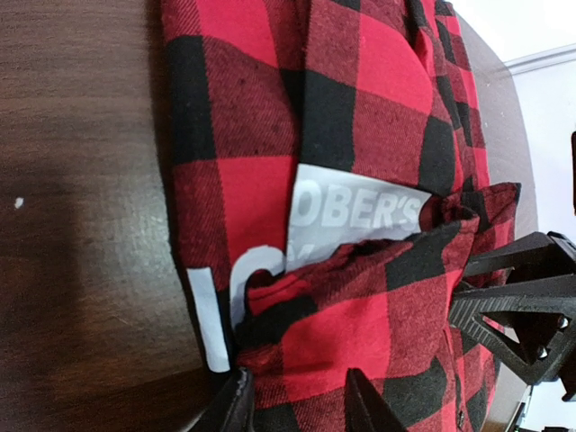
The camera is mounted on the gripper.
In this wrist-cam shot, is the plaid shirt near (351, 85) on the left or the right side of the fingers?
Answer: right
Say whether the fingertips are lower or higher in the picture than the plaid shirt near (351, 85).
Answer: lower
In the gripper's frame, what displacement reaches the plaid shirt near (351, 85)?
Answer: 19 mm to the right; 91 mm up; 51 mm forward
